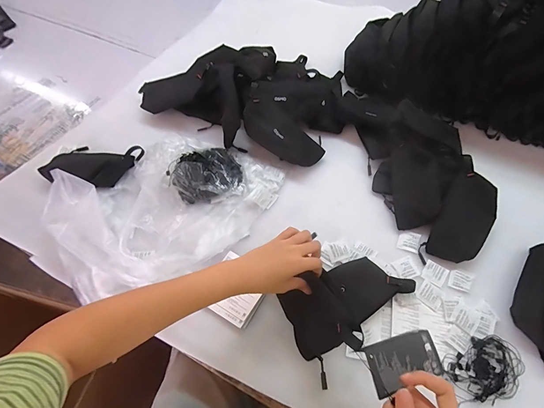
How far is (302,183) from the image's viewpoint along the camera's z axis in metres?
0.686

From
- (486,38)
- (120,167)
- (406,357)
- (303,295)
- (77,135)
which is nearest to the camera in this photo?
(406,357)

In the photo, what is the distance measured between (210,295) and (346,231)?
0.308m

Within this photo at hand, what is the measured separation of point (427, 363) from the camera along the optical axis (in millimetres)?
351

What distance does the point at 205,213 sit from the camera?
0.624m

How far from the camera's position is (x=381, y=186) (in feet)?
2.117

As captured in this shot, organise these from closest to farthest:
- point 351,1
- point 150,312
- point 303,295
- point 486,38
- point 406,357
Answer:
point 406,357, point 150,312, point 303,295, point 486,38, point 351,1

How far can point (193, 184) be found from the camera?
639mm

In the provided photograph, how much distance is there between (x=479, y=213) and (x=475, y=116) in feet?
0.915

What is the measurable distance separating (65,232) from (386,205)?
0.606 m

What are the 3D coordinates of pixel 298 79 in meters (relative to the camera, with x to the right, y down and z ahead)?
(0.066, -0.293, 0.741)

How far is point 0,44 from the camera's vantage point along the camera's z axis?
1122 millimetres

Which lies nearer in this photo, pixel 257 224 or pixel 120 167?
pixel 257 224

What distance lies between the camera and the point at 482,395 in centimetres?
44.5

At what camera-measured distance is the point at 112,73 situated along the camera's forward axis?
102.7 centimetres

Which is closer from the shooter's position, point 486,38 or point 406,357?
point 406,357

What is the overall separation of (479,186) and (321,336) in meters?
0.410

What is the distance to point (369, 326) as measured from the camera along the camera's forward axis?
51.0cm

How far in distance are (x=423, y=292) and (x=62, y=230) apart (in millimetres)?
656

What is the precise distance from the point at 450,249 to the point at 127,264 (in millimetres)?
567

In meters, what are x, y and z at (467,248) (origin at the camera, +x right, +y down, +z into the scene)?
(0.360, 0.082, 0.546)

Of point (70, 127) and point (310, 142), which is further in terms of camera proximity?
point (70, 127)

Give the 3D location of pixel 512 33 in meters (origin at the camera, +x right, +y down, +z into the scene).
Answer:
(0.442, -0.313, 0.536)
